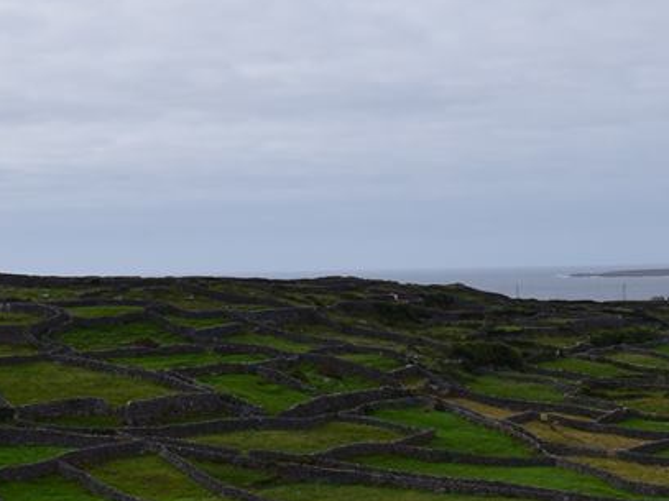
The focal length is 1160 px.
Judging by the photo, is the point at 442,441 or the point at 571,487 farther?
the point at 442,441

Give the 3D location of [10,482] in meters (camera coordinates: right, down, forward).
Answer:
(-12.56, 9.02, 44.56)

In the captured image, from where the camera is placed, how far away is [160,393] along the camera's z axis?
211 ft

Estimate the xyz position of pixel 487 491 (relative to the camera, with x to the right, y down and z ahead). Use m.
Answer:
(6.07, 9.75, 48.91)

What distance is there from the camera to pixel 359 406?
68.3 metres

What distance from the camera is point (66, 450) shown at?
50.1 m

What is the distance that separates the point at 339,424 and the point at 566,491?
17.6 metres

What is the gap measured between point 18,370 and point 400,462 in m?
24.3

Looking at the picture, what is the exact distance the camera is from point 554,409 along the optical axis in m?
74.6

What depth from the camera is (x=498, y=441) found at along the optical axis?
62.6 m

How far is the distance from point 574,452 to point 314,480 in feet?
49.6

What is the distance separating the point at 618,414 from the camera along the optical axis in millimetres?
70925

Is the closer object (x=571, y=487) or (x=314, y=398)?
(x=571, y=487)

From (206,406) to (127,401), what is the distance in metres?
4.42

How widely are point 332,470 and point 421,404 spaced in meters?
22.1

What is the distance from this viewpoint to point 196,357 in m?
77.9

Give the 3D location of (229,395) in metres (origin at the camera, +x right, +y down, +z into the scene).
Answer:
(-5.95, 8.09, 65.36)

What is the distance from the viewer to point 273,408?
215 ft

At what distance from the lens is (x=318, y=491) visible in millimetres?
48442

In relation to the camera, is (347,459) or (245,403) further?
(245,403)

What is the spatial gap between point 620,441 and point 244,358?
25.8 metres
